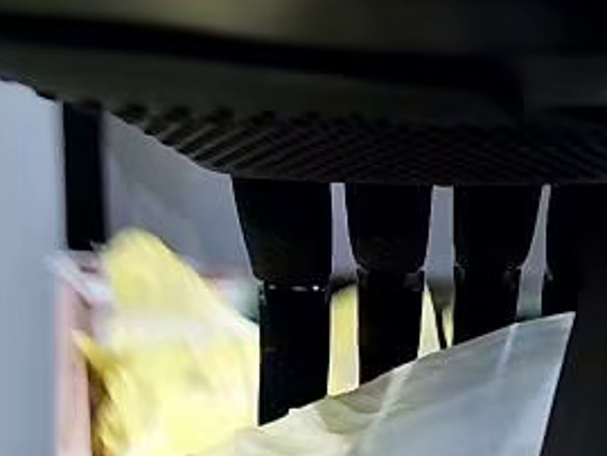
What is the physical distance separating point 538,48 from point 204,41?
0.027 metres

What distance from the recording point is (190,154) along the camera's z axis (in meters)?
0.094

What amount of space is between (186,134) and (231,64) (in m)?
0.024

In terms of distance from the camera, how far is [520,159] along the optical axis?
2.98 inches

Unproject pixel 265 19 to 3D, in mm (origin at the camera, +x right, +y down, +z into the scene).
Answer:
(-2, -16, 58)

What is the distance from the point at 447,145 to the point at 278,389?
3.40 inches

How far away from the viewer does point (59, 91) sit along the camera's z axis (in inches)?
3.03

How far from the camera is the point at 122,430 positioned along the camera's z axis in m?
0.365

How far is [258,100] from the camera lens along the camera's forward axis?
0.073 meters

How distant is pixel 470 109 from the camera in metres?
0.065

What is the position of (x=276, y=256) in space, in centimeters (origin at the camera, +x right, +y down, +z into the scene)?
(-0.5, 0.5, 13.5)

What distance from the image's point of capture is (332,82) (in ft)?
0.213

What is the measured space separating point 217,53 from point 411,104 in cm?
1.7

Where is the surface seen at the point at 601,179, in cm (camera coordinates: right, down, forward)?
(3.1, -0.6, 6.9)

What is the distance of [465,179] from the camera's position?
0.279ft

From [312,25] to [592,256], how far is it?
2.9 centimetres

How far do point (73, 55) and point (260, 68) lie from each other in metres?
0.016

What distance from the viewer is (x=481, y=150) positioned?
76 millimetres
